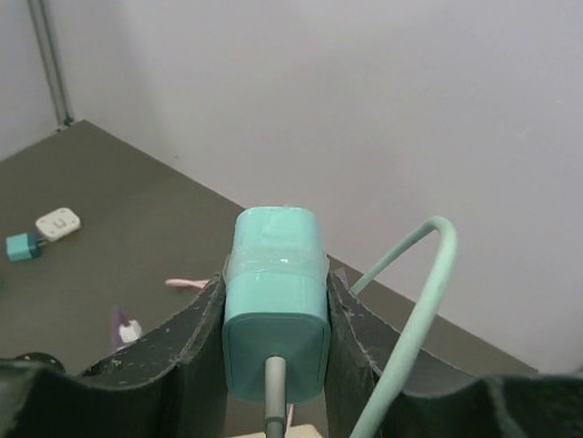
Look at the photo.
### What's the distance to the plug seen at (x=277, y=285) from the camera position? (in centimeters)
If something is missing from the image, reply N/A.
Roughly 11.6 centimeters.

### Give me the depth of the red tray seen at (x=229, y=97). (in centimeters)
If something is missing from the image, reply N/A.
N/A

